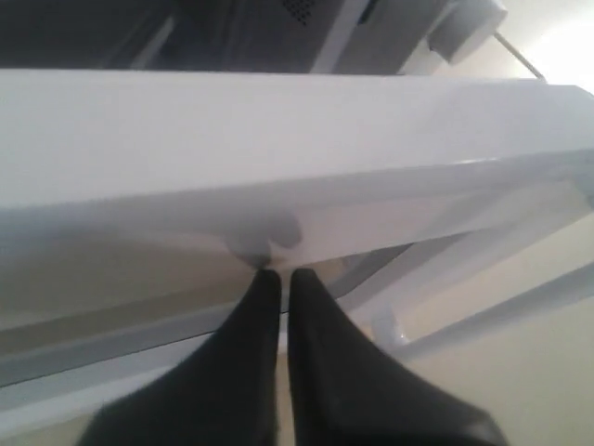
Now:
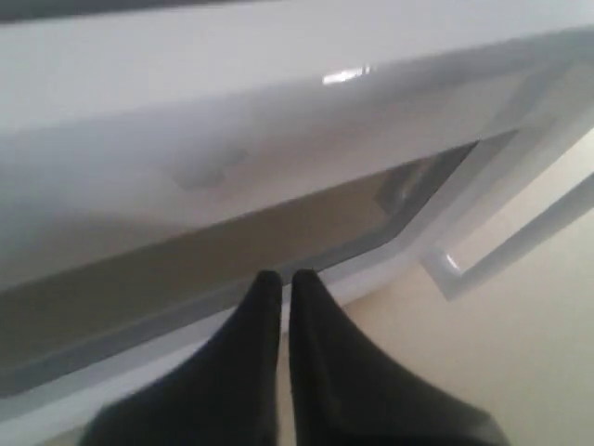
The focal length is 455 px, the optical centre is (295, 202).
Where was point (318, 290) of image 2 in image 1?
on the gripper
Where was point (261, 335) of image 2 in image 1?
on the gripper
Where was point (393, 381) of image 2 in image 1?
on the gripper
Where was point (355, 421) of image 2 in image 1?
on the gripper
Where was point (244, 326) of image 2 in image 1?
on the gripper
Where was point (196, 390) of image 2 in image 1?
on the gripper
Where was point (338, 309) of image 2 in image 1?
on the gripper
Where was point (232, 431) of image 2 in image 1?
on the gripper
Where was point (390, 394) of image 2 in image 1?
on the gripper
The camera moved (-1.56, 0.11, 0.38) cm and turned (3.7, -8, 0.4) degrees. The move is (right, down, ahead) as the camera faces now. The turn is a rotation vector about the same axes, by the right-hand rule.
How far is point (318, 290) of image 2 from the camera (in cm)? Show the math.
Match in image 1: it moves with the camera, so can't triangulate
Estimated depth ~ 10.6 cm
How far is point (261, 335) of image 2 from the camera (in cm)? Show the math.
Match in image 1: it moves with the camera, so can't triangulate
Estimated depth ~ 8.4 cm
